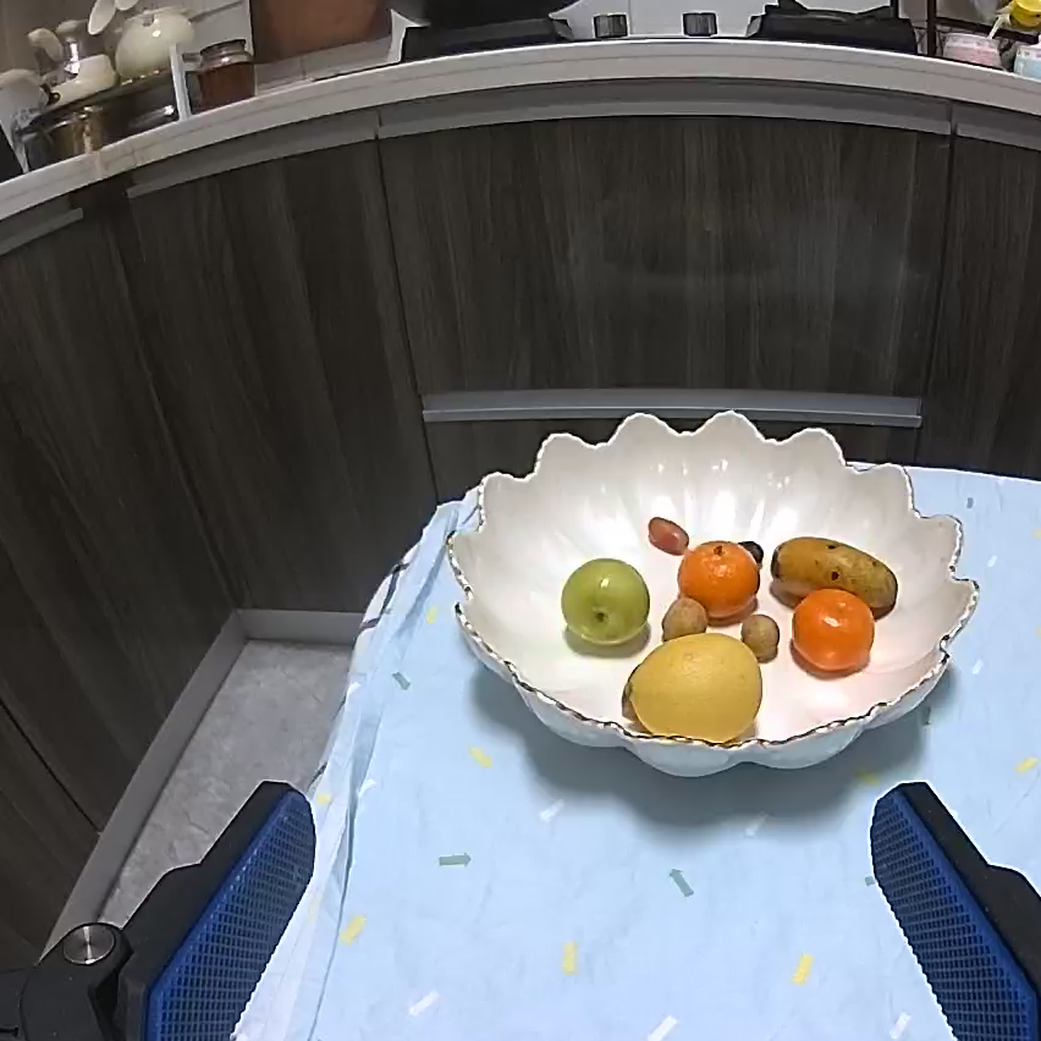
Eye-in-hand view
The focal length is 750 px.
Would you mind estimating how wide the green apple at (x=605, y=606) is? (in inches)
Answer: 1.8 inches
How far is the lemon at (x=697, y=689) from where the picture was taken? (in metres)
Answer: 0.332 metres
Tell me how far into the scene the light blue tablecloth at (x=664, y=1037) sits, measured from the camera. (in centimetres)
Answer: 25.2 centimetres
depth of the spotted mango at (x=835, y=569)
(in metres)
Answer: 0.402 metres
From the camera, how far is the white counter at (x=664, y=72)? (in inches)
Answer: 22.6 inches
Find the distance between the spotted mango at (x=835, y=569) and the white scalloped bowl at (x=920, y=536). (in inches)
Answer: 2.5 inches
